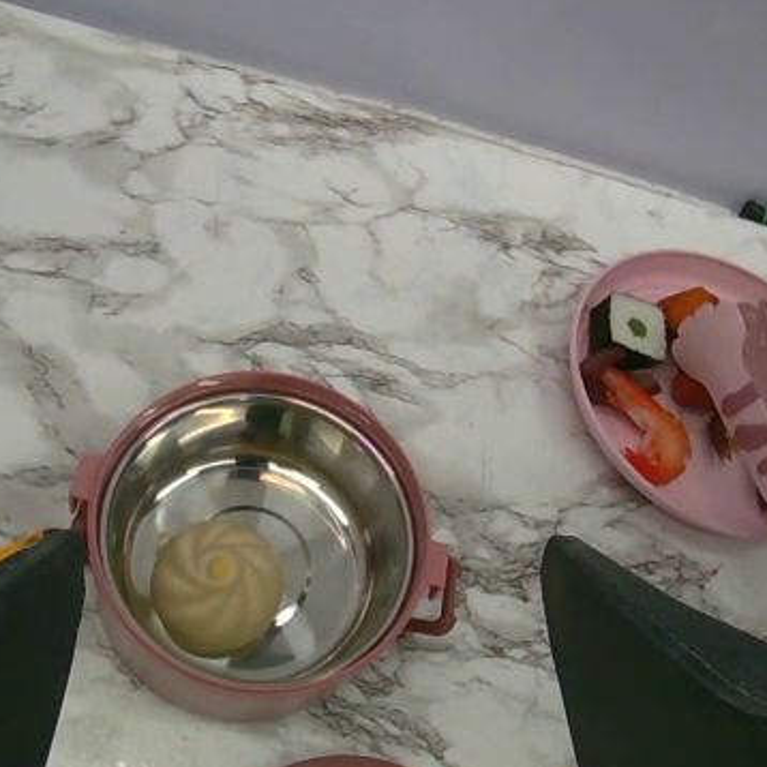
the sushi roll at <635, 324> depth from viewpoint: 50.5 centimeters
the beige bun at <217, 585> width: 5.7 centimeters
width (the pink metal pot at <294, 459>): 14.7 centimeters
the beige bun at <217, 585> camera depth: 36.1 centimeters
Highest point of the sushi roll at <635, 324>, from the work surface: 3.4 centimeters
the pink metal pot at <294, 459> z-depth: 41.4 centimeters
